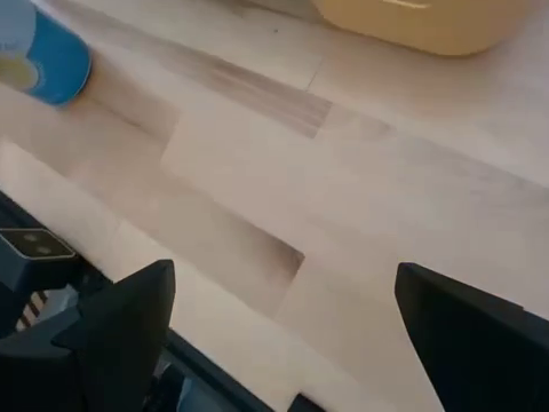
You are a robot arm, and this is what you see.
the spot at pixel [267, 177] depth (from camera) (cm) ... 24.8
viewer distance to the spot at pixel [140, 168] (cm) ... 28.0
nearest pick (the spot at pixel [80, 229], the spot at pixel [122, 393]) ... spot at pixel [122, 393]
the spot at pixel [373, 212] range from camera (cm) ... 22.5
the spot at pixel [331, 287] depth estimate (cm) ... 22.5
